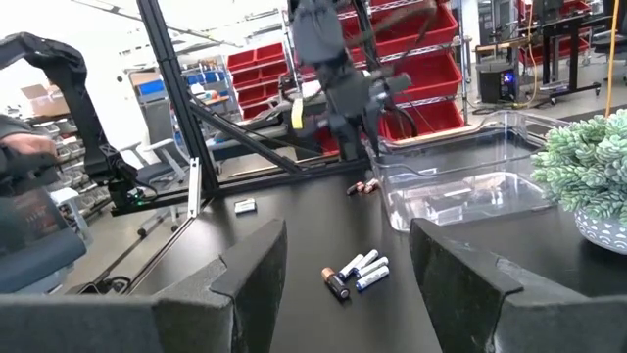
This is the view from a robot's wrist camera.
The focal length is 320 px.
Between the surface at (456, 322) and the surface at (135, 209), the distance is 818 millimeters.
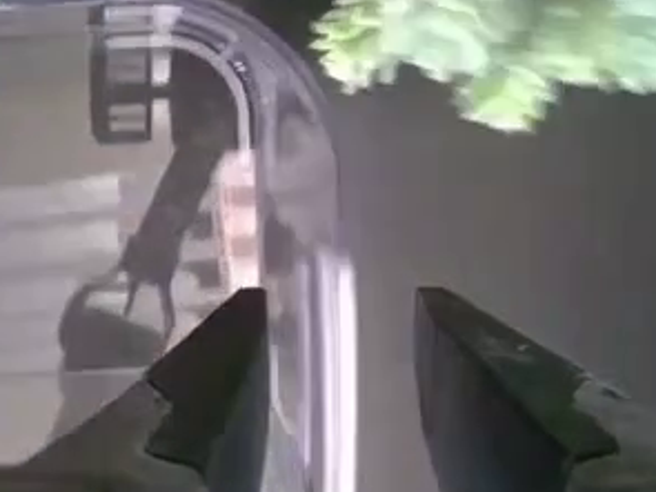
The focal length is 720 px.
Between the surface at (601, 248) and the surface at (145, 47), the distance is 160 millimeters.
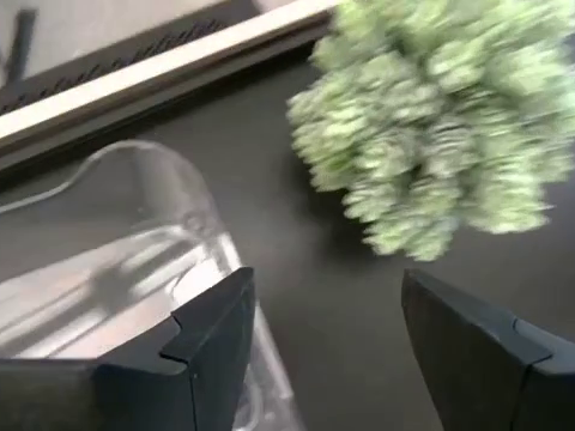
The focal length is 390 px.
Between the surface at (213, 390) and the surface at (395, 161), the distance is 129 millimeters.
